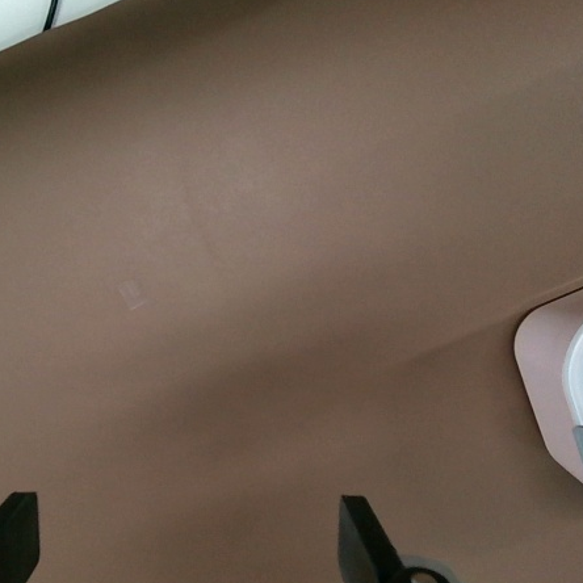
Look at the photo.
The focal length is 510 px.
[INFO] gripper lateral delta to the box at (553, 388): 30.8 cm right
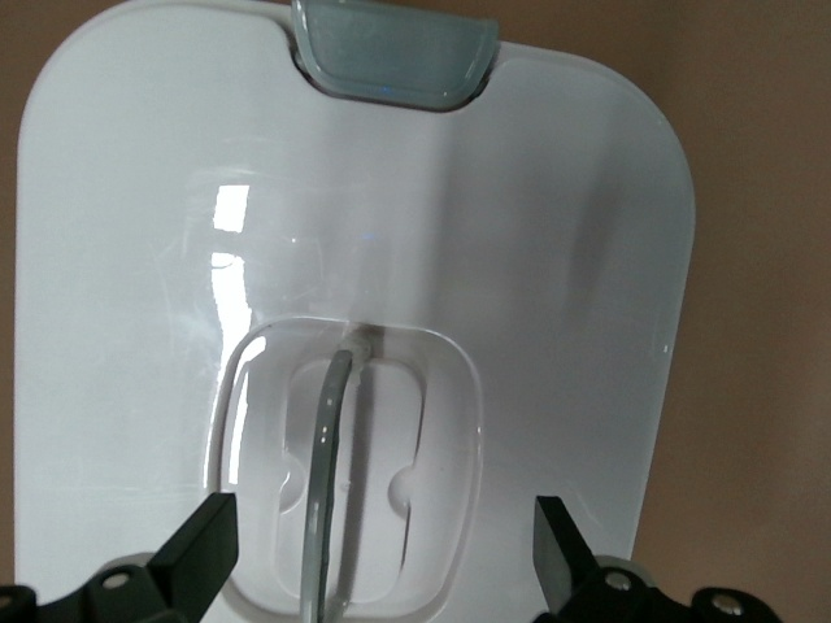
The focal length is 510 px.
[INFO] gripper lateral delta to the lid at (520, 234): 5.1 cm right
